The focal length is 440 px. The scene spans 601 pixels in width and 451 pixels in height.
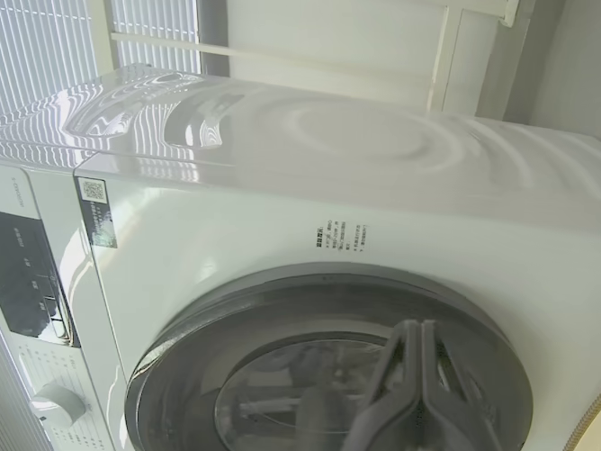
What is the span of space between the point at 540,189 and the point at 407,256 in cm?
19.8

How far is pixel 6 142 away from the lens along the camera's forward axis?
0.468 metres

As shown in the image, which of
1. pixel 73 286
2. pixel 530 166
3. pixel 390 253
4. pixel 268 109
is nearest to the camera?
pixel 390 253

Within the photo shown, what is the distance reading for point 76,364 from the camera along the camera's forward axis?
1.752 feet

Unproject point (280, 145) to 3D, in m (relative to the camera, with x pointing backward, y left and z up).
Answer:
(-0.532, 0.020, 0.088)

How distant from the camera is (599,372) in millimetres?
469

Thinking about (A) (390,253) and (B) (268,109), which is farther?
(B) (268,109)

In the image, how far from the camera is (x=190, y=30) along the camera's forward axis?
56.24 inches

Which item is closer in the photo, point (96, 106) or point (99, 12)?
point (96, 106)

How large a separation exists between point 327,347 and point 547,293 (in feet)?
0.828

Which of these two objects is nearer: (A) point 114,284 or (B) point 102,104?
(A) point 114,284

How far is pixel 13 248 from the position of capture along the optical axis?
48.0 centimetres

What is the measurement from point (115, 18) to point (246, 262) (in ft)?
4.075

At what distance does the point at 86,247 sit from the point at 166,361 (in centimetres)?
12.7

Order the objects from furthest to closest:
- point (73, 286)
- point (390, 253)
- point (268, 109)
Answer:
point (268, 109)
point (73, 286)
point (390, 253)

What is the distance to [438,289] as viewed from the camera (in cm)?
41.8

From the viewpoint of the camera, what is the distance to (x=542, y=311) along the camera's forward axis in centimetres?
43.9

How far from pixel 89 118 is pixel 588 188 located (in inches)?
22.86

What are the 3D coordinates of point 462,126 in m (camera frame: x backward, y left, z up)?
(-0.737, -0.268, 0.169)

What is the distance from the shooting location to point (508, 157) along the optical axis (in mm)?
594

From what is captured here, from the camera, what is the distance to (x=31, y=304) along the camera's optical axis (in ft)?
1.666

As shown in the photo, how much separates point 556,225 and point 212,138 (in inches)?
14.64

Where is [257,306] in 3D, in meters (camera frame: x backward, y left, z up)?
(-0.419, 0.040, -0.074)
